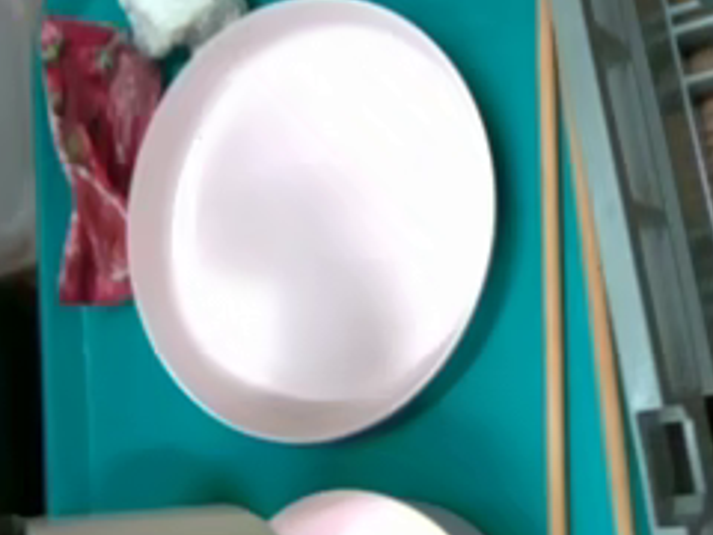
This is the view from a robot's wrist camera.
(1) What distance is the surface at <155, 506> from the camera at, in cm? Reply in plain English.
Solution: Relative to the camera, the surface at <155, 506> sits at a depth of 46.4 centimetres.
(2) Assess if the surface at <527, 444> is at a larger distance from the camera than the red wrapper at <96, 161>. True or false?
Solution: False.
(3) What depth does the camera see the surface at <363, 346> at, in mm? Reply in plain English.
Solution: The distance from the camera to the surface at <363, 346> is 403 millimetres.
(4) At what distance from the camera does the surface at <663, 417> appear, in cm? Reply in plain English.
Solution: The surface at <663, 417> lies at roughly 24.5 centimetres from the camera.
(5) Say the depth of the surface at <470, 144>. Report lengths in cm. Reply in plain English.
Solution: From where the picture was taken, the surface at <470, 144> is about 37.4 centimetres away.
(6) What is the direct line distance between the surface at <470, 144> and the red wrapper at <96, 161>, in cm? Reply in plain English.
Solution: The direct distance between the surface at <470, 144> and the red wrapper at <96, 161> works out to 18.3 centimetres.
